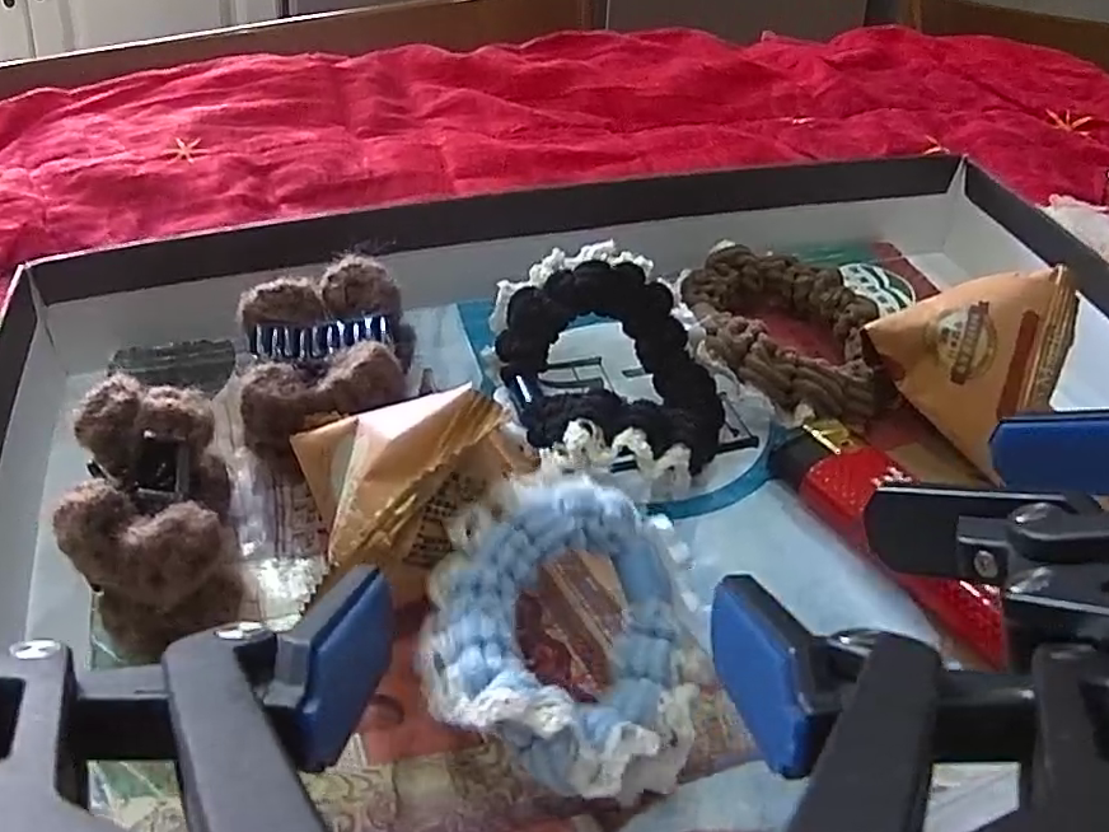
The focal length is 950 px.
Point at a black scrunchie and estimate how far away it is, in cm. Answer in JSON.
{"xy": [604, 290], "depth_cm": 24.2}
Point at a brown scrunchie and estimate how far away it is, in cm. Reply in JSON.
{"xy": [738, 279], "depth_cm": 27.9}
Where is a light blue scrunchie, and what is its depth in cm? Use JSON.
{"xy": [625, 743], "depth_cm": 15.4}
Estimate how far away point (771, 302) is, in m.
0.281
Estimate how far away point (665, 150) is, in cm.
40.4
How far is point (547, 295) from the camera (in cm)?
24.4
